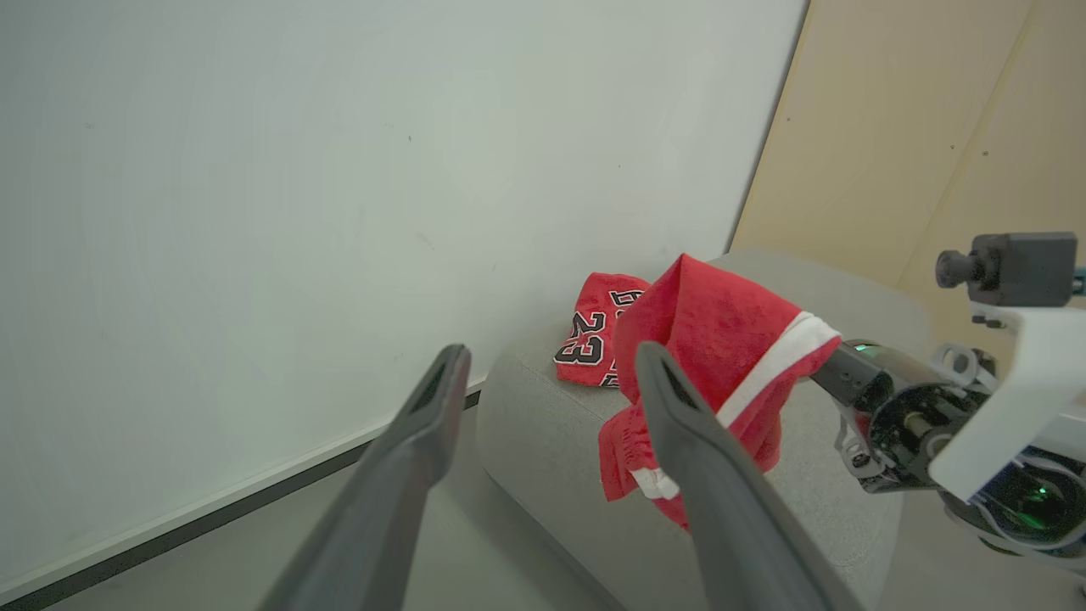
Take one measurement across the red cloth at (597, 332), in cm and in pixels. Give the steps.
True size ≈ 17.2 cm
Edges: (582, 384), (615, 274)
Size in the image = √((615 − 582)² + (384 − 274)²) = 115 px
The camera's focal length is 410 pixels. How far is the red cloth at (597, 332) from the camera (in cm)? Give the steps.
Depth = focal length × true size / size in the image = 410 × 17.2 / 115 = 61.3 cm
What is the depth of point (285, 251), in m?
0.577
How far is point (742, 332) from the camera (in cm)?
21.9
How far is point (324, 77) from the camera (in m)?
0.526
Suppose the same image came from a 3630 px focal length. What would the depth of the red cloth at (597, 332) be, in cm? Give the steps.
Depth = focal length × true size / size in the image = 3630 × 17.2 / 115 = 542.9 cm
